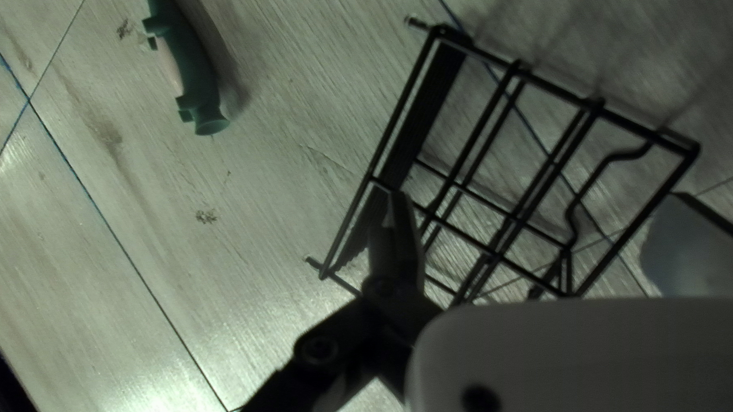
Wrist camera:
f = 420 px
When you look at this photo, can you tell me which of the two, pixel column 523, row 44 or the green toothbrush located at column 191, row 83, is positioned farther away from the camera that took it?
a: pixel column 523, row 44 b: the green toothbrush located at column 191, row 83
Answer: b: the green toothbrush located at column 191, row 83
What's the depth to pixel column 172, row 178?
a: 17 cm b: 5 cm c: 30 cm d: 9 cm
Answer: c: 30 cm
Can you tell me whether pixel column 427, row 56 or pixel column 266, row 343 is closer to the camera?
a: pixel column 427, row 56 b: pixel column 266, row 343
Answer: a: pixel column 427, row 56
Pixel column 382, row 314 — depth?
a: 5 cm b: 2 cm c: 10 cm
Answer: c: 10 cm
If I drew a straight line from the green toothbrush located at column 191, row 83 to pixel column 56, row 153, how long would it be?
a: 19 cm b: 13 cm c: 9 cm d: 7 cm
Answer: a: 19 cm
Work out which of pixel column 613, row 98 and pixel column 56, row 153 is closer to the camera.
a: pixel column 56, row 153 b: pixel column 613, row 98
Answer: b: pixel column 613, row 98
